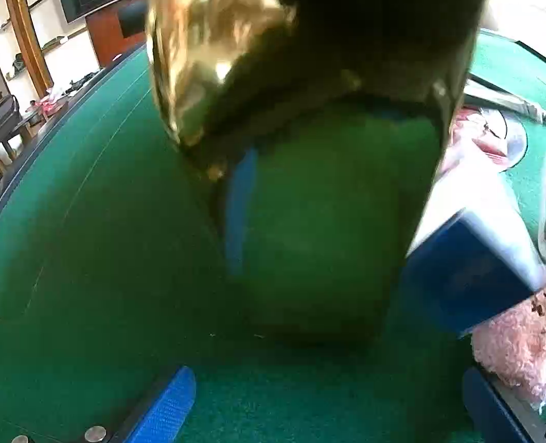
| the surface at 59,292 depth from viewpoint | 17 cm |
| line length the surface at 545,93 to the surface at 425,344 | 41 cm |
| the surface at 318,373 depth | 12 cm |
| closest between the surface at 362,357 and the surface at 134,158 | the surface at 362,357 |
